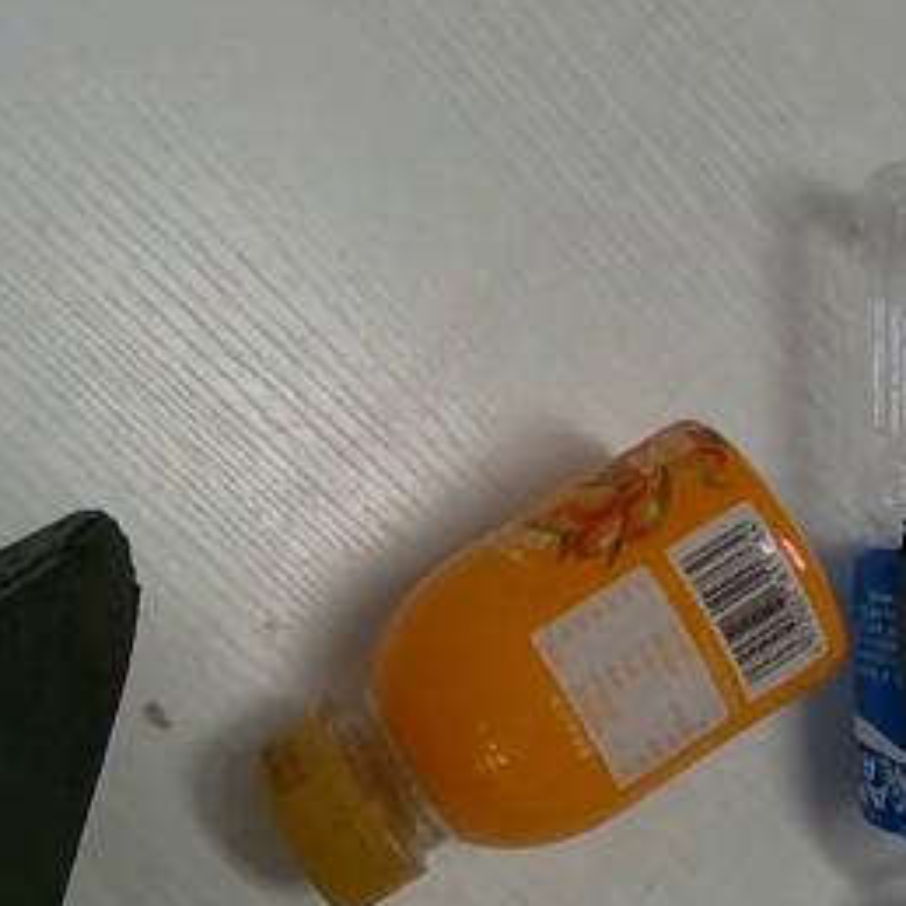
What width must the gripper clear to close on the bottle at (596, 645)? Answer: 5.9 cm
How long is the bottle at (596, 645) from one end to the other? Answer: 11.5 cm
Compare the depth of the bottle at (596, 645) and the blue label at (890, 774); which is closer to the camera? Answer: the bottle
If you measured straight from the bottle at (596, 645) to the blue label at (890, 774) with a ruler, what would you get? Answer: 10.8 cm
